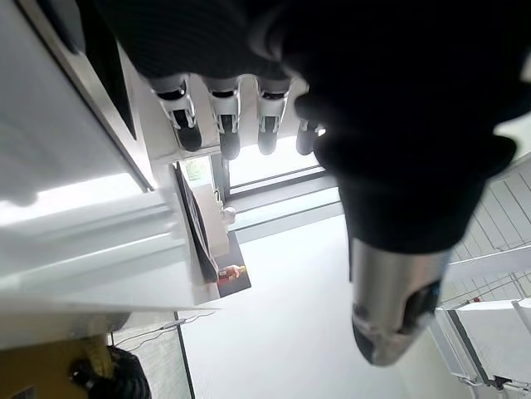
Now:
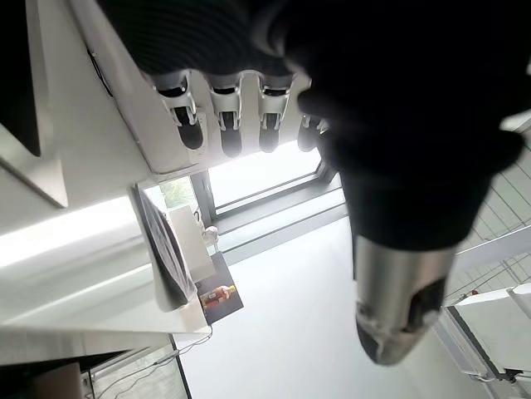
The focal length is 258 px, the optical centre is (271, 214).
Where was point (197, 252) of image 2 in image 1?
[215, 230]
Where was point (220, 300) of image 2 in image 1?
[230, 278]
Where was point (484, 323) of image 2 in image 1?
[482, 330]
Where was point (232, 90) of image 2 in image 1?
on the gripper
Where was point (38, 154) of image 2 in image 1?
[136, 138]
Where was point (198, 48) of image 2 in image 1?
on the gripper
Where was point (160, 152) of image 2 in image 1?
hidden
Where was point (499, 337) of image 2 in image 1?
[495, 345]
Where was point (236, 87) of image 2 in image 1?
on the gripper
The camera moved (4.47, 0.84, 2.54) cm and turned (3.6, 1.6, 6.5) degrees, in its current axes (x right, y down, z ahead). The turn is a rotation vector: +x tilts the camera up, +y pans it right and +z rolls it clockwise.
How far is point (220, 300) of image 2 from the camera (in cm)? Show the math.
Match in image 1: (230, 278)
Lens distortion: small
Corrected for the turn = (230, 278) rotated by (-3.6, -1.6, -6.5) degrees = (230, 301)
Disparity in x = 230 - 220 = 10 px
Pixels from centre = 230 - 271 = -41 px
Depth = (focal length × move right - pixels from centre × move ahead) / disparity = (258 × 4.47 - (-41) × 2.54) / 10 = (1153.26 - (-104.14)) / 10 = 1257.4 / 10 = 125.7 cm
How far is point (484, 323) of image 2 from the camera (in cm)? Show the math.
Match in image 1: (482, 330)
Lens distortion: small
Corrected for the turn = (482, 330) rotated by (-3.6, -1.6, -6.5) degrees = (488, 322)
Disparity in x = 488 - 484 = 4 px, too small to triangulate
Depth ≈ 148.3 cm
